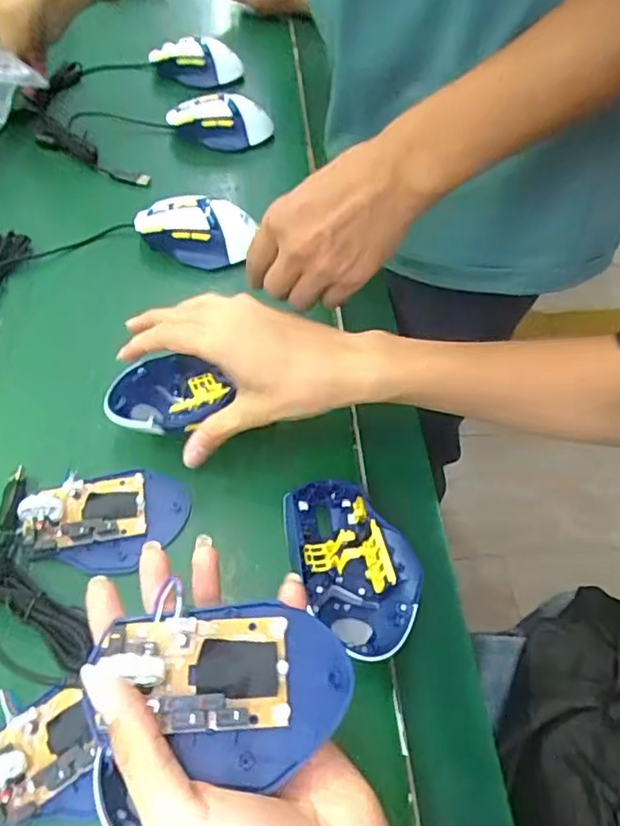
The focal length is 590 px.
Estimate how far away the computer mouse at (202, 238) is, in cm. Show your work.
Edge pixels: (136, 214), (250, 244)
Physical size ≈ 11.3 cm
Size in pixels = sqrt((250 - 136)^2 + (244 - 214)^2) = 118 px
Distance from the camera = focal length * physical size / size in pixels = 590 * 11.3 / 118 = 56.5 cm
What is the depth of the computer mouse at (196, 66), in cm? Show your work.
Edge pixels: (149, 63), (243, 63)
Physical size ≈ 12.1 cm
Size in pixels = 243 - 149 = 94 px
Distance from the camera = focal length * physical size / size in pixels = 590 * 12.1 / 94 = 75.9 cm
